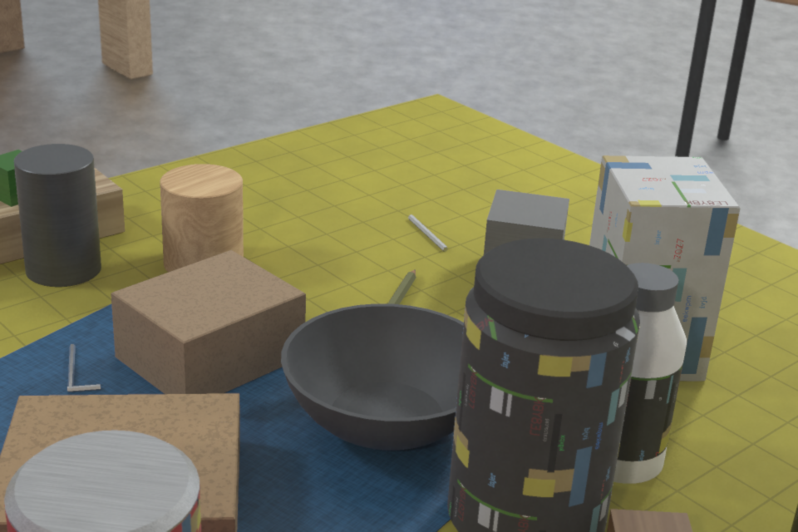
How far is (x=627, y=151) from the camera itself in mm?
2705

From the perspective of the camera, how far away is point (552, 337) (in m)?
0.539

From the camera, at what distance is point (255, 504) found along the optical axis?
63.4 centimetres

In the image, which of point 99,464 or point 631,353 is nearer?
point 99,464

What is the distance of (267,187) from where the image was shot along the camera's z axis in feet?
3.237

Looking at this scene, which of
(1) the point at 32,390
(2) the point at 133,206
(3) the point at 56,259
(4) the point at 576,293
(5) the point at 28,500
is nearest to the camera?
(5) the point at 28,500

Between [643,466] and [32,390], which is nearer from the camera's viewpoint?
[643,466]

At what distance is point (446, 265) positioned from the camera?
0.883 meters

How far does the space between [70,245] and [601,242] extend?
35.1 cm

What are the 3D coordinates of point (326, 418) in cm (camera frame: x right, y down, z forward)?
(-3.9, 8.1, 64.9)

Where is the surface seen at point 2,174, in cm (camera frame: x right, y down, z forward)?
(-27.4, -6.3, 84.1)

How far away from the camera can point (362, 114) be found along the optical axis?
3.750ft

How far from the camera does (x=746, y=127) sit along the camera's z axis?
2.877m

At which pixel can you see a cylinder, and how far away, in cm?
[200, 214], 81.5 cm

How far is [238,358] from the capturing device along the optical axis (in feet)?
2.361

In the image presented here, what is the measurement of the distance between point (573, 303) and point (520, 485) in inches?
3.76

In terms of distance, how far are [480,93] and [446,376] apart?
7.625 feet

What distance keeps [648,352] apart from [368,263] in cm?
29.6
